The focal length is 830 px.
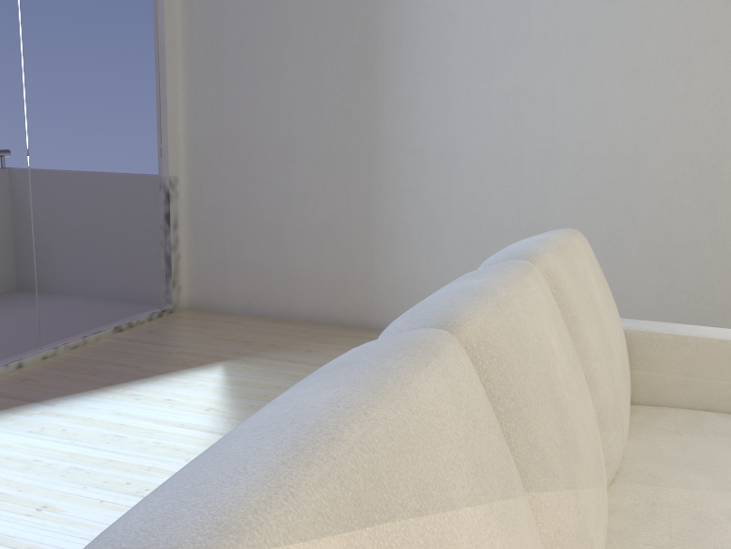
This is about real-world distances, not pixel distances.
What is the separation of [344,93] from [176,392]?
181cm

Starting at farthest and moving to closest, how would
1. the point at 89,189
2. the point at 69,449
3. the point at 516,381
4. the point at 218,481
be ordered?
the point at 89,189 → the point at 69,449 → the point at 516,381 → the point at 218,481

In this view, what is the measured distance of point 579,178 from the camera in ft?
13.0

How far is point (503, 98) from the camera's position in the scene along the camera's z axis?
4.02m

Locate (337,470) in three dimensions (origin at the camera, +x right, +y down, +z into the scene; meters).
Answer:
(-0.02, 0.15, 0.65)

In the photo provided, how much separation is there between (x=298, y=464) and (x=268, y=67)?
403cm

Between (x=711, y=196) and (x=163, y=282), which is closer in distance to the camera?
(x=711, y=196)

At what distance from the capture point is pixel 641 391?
2226 mm

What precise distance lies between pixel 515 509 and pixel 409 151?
341cm

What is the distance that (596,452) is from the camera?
1410 mm

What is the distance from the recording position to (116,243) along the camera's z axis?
169 inches

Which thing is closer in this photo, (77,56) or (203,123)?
(77,56)

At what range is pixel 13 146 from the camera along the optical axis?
359 cm

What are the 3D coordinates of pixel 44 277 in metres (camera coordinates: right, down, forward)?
(-1.47, 0.02, 3.83)

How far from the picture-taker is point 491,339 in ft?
3.71

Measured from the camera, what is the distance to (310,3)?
429cm

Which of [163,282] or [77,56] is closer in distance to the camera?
[77,56]

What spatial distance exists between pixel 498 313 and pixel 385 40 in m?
3.24

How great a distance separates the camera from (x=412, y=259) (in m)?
4.32

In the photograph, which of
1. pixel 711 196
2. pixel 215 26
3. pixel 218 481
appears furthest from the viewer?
pixel 215 26

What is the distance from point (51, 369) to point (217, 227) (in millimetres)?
1367

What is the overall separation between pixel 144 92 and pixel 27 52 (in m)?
0.84

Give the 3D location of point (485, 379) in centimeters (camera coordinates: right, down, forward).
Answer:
(16, 14, 110)
